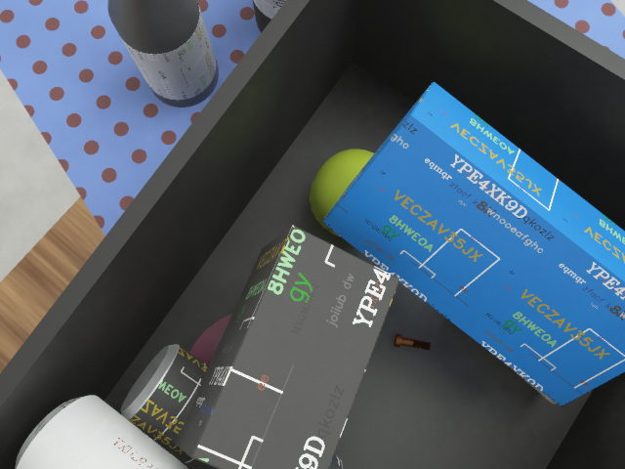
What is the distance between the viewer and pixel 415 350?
1.608 feet

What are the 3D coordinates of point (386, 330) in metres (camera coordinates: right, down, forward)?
(0.053, 0.069, 0.493)

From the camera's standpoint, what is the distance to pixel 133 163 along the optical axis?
20.57 inches

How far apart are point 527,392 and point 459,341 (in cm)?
5.9

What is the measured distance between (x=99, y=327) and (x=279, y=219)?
6.81 inches

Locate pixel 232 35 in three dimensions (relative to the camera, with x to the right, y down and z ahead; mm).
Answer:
(-63, -158, 543)

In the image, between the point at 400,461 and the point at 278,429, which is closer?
the point at 278,429

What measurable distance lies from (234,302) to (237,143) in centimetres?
14.2

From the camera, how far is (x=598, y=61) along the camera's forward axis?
1.163ft

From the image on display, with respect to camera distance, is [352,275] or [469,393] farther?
[469,393]

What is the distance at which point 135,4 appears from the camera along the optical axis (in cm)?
40.7

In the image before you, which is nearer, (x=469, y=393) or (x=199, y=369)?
(x=199, y=369)

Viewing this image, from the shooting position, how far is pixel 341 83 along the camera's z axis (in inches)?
20.92

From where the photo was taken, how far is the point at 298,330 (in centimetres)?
34.1

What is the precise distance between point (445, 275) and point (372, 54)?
20.1 centimetres

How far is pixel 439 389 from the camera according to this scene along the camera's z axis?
1.590ft

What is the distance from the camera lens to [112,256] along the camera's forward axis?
0.335 metres
